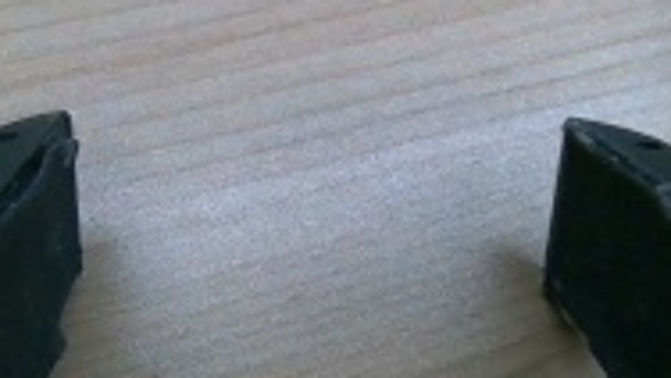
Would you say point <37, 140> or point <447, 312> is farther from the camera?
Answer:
point <447, 312>
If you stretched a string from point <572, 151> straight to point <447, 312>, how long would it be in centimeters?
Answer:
approx. 2.9 centimeters
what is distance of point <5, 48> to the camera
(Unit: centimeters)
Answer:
approx. 11.7 centimeters
